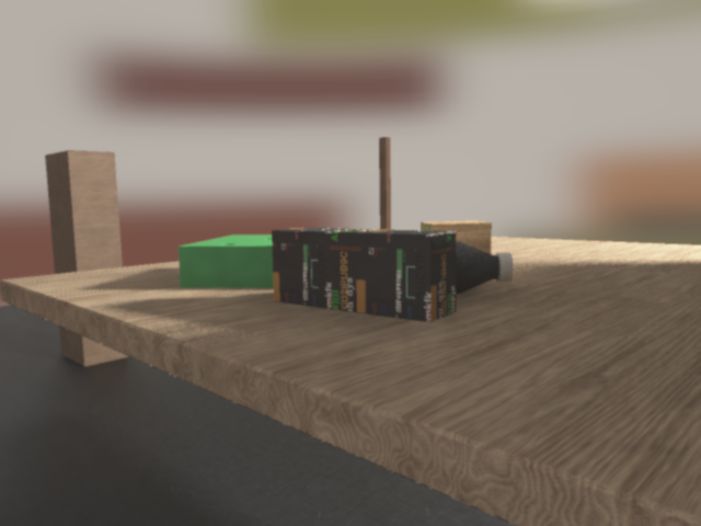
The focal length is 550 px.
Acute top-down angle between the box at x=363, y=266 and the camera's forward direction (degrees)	54
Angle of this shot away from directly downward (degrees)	83
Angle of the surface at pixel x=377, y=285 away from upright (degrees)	0
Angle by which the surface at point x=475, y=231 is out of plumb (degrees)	0
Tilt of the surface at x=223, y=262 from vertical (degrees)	0
